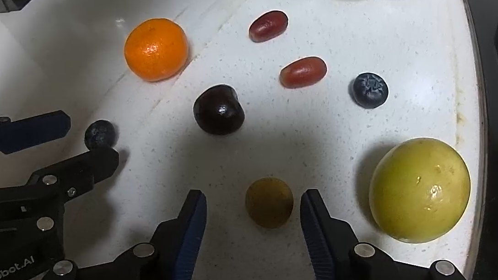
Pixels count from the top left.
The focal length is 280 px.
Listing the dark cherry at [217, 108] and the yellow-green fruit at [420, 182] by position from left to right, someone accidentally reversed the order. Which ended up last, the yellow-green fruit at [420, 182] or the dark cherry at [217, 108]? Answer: the dark cherry
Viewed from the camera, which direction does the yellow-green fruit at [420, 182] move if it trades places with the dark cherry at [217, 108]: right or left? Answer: left
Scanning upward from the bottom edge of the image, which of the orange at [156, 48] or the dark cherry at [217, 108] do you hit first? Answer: the dark cherry
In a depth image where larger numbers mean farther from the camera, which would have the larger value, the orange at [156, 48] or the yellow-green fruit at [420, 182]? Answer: the orange
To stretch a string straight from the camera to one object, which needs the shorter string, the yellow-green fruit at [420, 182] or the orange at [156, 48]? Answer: the yellow-green fruit
